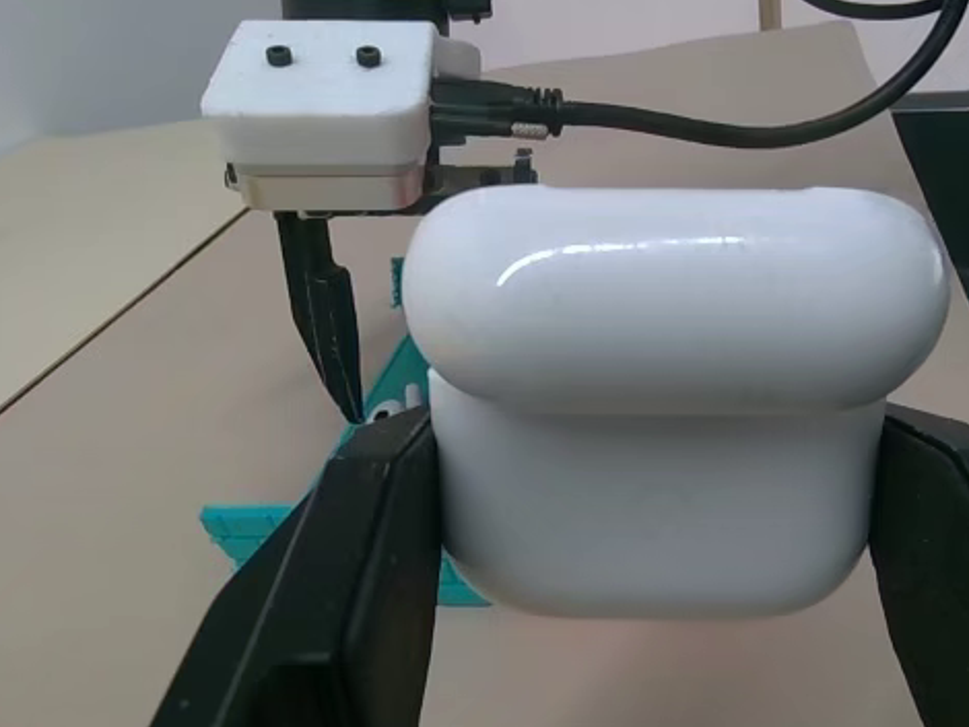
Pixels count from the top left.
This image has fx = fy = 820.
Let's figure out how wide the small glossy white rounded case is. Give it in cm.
4.8 centimeters
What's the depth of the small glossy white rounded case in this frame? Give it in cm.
7.3 centimeters
